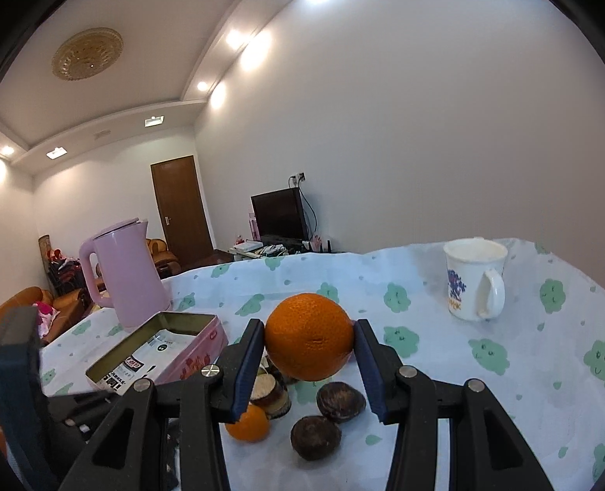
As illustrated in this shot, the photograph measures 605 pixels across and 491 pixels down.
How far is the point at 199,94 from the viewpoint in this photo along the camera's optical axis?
293.3cm

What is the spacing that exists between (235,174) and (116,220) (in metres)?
2.475

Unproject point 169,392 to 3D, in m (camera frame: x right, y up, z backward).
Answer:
(-0.047, -0.050, -0.062)

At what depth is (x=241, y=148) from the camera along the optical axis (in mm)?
2617

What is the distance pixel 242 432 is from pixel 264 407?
3.4 centimetres

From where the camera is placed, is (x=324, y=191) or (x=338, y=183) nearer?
(x=338, y=183)

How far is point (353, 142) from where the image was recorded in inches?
56.68

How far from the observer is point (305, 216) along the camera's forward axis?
2.000 meters

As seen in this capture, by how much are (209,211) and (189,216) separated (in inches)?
16.17

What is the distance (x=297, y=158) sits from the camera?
6.235 ft

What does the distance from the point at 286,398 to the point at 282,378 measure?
0.028 meters

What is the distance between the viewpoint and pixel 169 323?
0.373 m

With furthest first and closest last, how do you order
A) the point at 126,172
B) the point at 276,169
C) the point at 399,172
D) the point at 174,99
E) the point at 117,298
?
the point at 126,172 > the point at 174,99 > the point at 276,169 > the point at 399,172 > the point at 117,298

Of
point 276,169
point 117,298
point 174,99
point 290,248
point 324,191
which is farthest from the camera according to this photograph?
point 174,99

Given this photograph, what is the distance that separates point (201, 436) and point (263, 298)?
40.7 cm

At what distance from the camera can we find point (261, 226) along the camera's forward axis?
2411mm

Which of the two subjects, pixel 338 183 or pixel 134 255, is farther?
pixel 338 183

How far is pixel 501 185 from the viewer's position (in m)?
0.808

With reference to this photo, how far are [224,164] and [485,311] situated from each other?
339.8 centimetres

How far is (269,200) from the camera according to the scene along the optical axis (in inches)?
84.96

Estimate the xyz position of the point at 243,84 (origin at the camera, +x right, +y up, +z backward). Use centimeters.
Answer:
(-67.9, 186.4, -223.3)

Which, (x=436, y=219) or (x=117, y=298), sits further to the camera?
(x=436, y=219)

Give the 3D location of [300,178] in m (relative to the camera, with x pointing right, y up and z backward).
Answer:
(-0.021, 0.560, -1.954)
